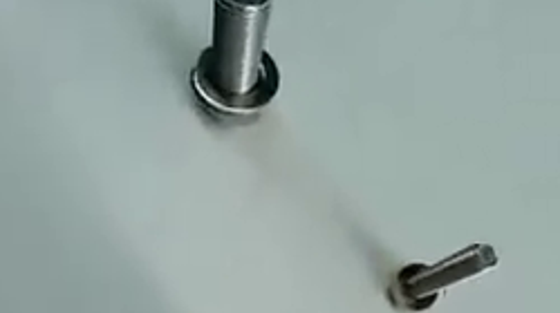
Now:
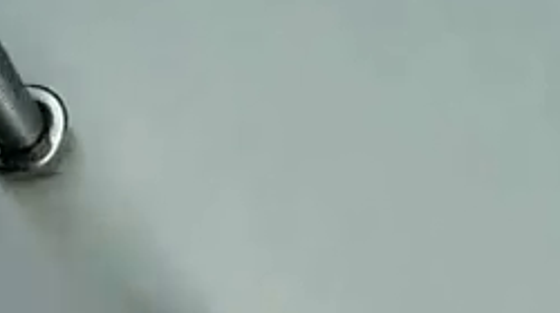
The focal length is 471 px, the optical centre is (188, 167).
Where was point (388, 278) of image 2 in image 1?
[515, 208]
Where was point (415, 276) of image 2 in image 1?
[532, 207]
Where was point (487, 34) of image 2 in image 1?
[553, 28]
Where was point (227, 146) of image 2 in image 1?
[389, 104]
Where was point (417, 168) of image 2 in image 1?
[522, 126]
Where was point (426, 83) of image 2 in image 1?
[518, 63]
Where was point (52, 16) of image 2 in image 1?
out of view
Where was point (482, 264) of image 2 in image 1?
out of view
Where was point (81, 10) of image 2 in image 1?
out of view
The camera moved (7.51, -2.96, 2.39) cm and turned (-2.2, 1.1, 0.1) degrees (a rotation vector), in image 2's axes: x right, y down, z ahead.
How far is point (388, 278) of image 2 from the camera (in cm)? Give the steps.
Same point in image 1: (515, 208)
Lens distortion: too large to triangulate
Depth ~ 16.2 cm
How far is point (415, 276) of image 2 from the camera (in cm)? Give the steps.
Same point in image 1: (532, 207)
Lens distortion: too large to triangulate
Depth ~ 16.2 cm
